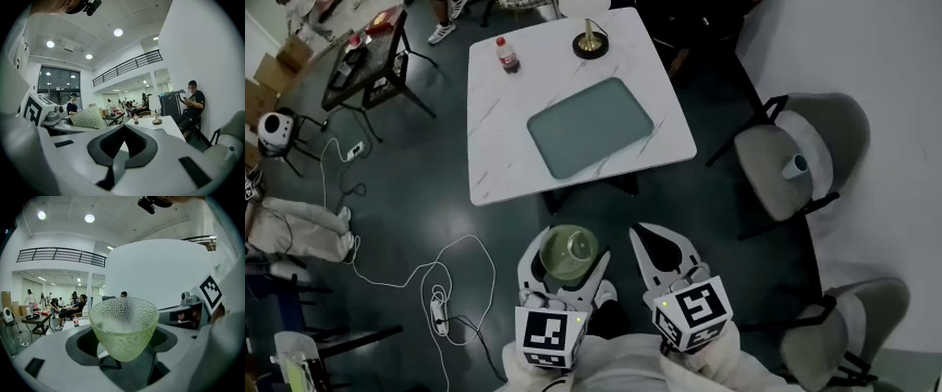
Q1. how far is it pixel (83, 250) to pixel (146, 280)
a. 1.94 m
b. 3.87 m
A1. b. 3.87 m

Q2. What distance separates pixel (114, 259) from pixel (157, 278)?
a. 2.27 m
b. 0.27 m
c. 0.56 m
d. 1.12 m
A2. a. 2.27 m

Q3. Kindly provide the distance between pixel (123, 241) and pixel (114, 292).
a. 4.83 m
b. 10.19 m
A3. a. 4.83 m

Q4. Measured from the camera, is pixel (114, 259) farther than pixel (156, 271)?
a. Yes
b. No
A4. a. Yes

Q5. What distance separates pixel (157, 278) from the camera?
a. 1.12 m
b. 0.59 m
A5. a. 1.12 m

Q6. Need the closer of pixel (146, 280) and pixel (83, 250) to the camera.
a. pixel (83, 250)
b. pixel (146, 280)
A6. b. pixel (146, 280)

